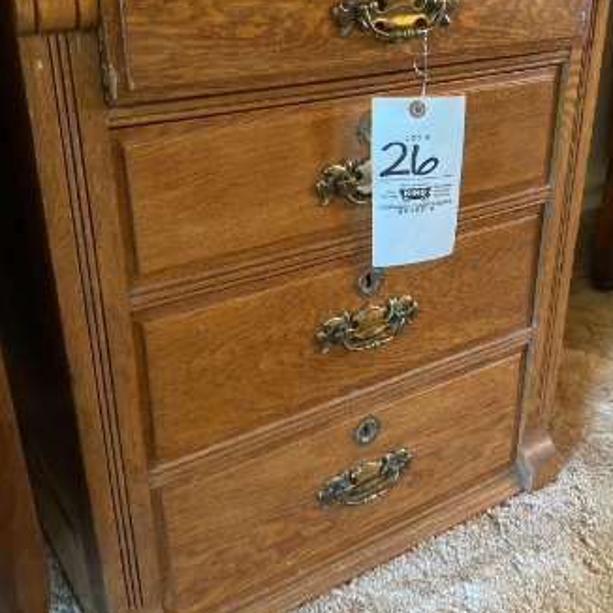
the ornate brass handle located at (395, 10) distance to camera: 100.3 centimeters
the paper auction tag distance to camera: 108.1 centimeters
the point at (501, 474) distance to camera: 138.3 centimeters
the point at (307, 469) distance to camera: 117.3 centimeters
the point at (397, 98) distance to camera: 104.7 centimeters
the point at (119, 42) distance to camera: 89.3 centimeters
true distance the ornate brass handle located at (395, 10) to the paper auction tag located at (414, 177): 15.9 centimeters
